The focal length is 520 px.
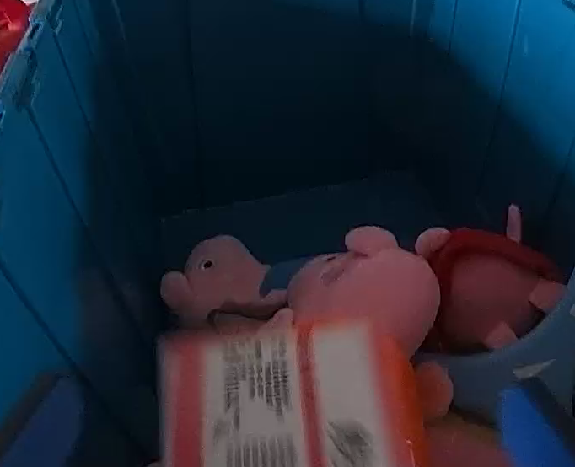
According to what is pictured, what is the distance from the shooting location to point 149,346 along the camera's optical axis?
372 millimetres

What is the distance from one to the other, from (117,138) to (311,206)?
245mm

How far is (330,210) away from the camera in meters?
0.598

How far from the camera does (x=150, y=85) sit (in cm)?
49.2

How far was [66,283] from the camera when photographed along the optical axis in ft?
0.804

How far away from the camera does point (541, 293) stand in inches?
12.24

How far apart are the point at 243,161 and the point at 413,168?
0.215 metres

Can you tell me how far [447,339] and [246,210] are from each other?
1.076ft

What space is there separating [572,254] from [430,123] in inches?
10.11

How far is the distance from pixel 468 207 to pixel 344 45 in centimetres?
21.4

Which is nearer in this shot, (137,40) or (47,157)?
(47,157)

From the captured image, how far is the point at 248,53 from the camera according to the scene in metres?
0.496

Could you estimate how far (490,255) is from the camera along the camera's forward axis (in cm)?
32.3

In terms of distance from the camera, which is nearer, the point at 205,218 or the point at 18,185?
the point at 18,185

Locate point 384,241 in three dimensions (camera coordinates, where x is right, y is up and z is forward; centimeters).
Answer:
(6.3, -0.5, 33.3)

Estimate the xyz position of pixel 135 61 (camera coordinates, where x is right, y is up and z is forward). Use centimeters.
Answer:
(-14.8, 16.7, 47.2)

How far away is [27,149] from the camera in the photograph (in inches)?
9.24

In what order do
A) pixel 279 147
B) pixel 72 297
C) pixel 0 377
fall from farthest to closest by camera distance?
pixel 279 147, pixel 72 297, pixel 0 377

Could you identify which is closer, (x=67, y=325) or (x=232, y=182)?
(x=67, y=325)

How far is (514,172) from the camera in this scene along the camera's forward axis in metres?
0.435

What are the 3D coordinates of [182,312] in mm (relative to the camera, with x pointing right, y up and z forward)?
(-87, -65, 422)

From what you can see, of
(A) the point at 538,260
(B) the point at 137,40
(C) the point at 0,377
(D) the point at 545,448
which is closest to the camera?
(D) the point at 545,448

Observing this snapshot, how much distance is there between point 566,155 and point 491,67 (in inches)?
4.88
